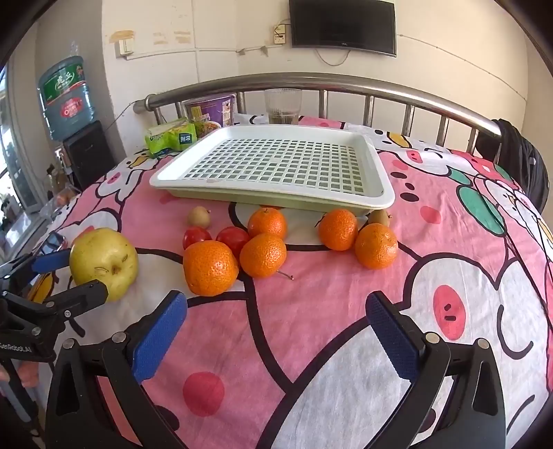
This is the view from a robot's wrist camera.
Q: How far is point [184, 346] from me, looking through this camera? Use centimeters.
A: 13.3
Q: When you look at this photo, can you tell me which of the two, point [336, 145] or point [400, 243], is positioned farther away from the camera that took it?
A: point [336, 145]
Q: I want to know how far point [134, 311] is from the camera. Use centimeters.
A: 15.2
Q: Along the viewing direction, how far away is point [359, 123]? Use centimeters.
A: 140.4
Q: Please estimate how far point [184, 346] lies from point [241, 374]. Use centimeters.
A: 4.8
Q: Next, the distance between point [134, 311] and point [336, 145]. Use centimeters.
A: 41.0
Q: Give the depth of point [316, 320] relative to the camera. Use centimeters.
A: 14.8
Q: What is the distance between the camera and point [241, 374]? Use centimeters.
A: 11.9
